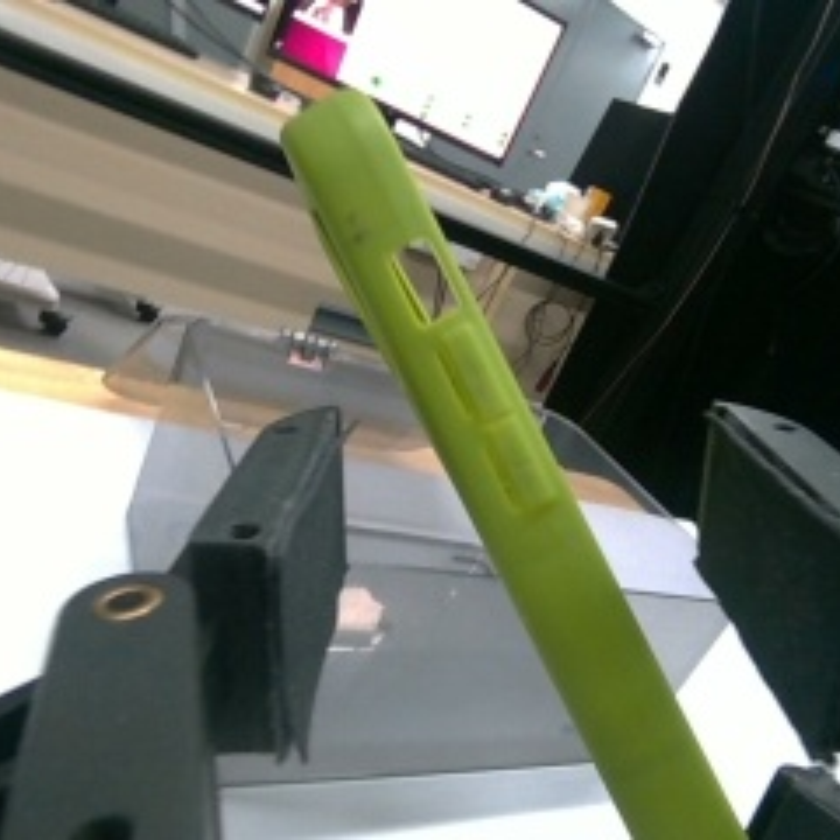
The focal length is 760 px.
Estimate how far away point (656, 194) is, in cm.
143.9
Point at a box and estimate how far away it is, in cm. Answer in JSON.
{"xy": [435, 701], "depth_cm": 26.9}
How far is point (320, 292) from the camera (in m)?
1.554
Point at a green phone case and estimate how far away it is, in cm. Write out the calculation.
Pixel: (376, 218)
Endpoints: (467, 500), (552, 457)
Size in pixels = √((552 - 467)² + (500 - 457)²) = 95 px
Physical size ≈ 1.4 cm
Depth = focal length × physical size / size in pixels = 760 × 1.4 / 95 = 11.2 cm
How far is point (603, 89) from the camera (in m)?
4.783
